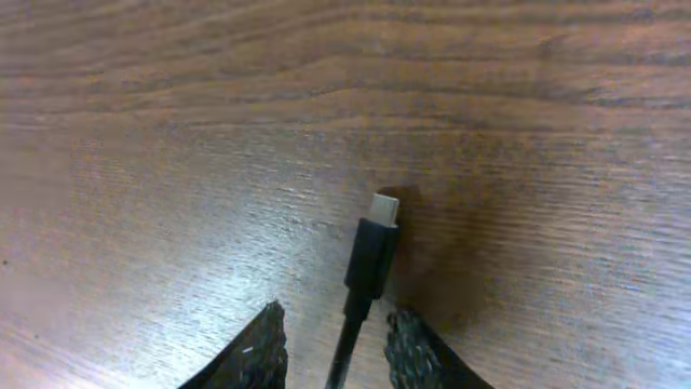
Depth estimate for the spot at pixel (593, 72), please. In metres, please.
roughly 0.066 m

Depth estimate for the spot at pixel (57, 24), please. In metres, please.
roughly 0.145 m

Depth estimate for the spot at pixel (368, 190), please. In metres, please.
roughly 0.095 m

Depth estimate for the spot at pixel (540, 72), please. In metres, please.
roughly 0.070 m

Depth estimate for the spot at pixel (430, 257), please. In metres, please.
roughly 0.091 m

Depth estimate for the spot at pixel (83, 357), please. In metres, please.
roughly 0.213 m

